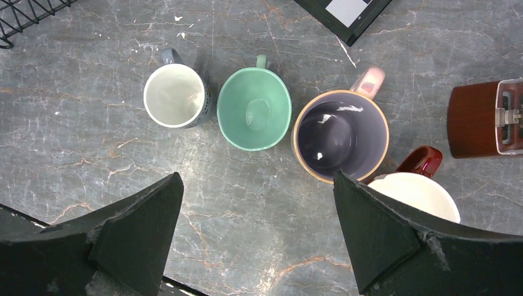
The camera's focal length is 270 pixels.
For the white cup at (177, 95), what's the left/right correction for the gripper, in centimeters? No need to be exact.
left 10 centimeters

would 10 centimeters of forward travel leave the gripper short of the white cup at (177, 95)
yes

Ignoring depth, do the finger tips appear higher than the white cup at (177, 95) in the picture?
no

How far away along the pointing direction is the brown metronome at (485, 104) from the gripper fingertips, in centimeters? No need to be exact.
14 centimeters

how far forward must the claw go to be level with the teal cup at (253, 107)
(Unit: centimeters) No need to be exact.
19 centimeters

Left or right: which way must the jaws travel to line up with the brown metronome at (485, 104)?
right

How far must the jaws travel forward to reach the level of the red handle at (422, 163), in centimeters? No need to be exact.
8 centimeters

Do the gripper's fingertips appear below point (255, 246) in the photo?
no

